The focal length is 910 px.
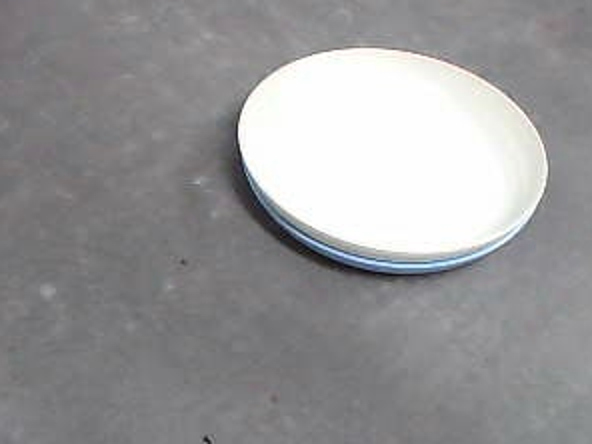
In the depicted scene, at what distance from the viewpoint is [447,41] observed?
721 millimetres

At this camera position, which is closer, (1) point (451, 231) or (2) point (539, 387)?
(2) point (539, 387)

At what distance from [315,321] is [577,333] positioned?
6.34 inches

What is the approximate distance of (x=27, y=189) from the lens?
0.59 metres

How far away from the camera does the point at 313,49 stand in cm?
70.4

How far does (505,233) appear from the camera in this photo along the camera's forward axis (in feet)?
1.83

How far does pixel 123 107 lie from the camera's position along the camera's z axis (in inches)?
25.45

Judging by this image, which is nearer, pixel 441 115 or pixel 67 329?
pixel 67 329

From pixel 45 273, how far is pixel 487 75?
36.0cm

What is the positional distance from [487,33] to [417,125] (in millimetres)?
141

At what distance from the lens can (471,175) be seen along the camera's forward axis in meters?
0.61

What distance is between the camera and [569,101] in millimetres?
684

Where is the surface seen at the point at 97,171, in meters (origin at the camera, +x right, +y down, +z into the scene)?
(-0.128, -0.032, 0.604)

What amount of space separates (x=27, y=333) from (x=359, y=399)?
0.19 metres

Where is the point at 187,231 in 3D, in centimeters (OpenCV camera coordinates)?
(-6.8, 0.6, 57.5)

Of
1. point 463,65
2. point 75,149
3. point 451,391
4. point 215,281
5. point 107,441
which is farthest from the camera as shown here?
point 463,65

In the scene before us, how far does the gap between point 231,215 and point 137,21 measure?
8.07 inches

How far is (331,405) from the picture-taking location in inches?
19.66

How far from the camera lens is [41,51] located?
0.68 m

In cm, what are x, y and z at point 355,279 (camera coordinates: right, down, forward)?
(3.6, 3.5, 55.9)

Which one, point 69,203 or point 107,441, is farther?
point 69,203

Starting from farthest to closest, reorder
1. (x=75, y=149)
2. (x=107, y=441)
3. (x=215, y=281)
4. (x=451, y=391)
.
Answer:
(x=75, y=149) → (x=215, y=281) → (x=451, y=391) → (x=107, y=441)

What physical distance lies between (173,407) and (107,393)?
0.120ft
